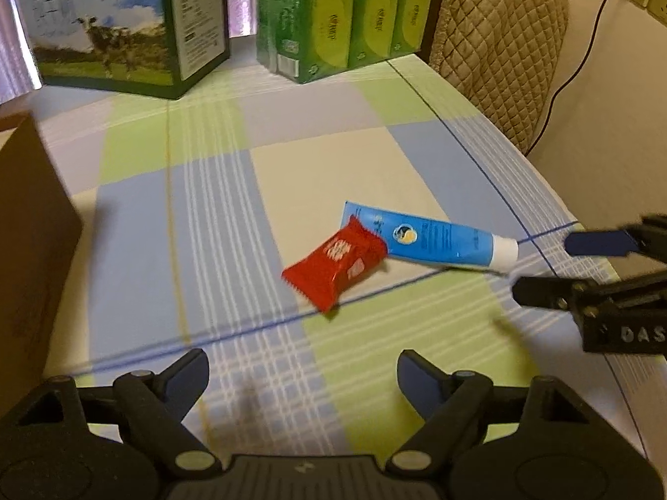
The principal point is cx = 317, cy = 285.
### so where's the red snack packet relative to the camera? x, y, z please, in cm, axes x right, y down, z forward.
(2.0, 0.4, 23.2)

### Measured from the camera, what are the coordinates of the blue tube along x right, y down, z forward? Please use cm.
(9.7, -1.9, 26.8)

